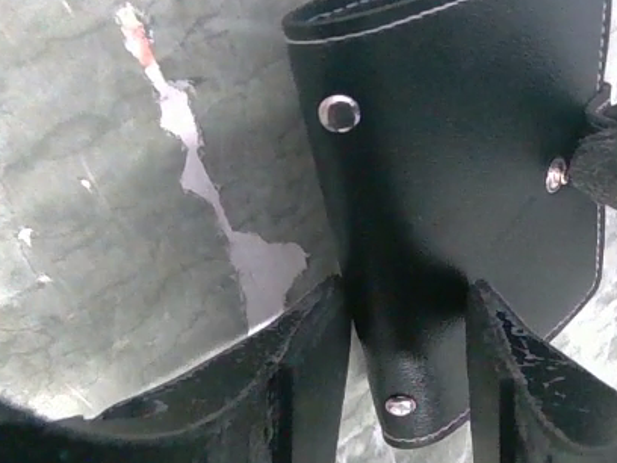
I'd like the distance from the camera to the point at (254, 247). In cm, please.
14.5 cm.
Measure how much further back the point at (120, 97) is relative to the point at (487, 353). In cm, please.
2.2 cm.
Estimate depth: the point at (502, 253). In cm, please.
15.0 cm.
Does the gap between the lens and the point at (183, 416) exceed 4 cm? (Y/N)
Y.
